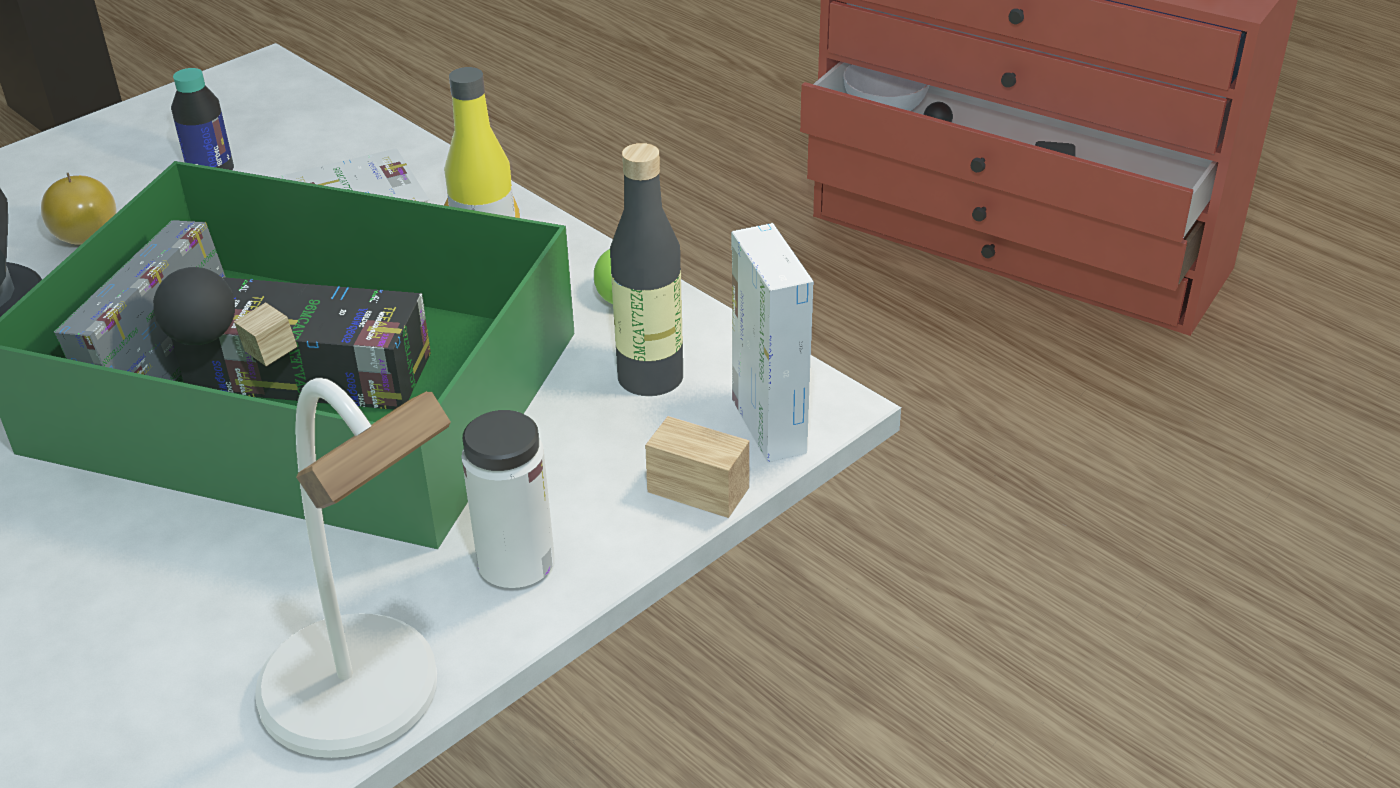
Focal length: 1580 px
Work out how far the bottle @ 646,282 is from the camera's viewpoint.
A. 258 cm B. 133 cm
Answer:
B.
Distance from camera to the jar @ 508,498: does it exceed 56 cm?
A. No B. Yes
Answer:
B.
Pixel 918,724 — depth?
A. 334 cm B. 491 cm C. 227 cm
Answer:
C.
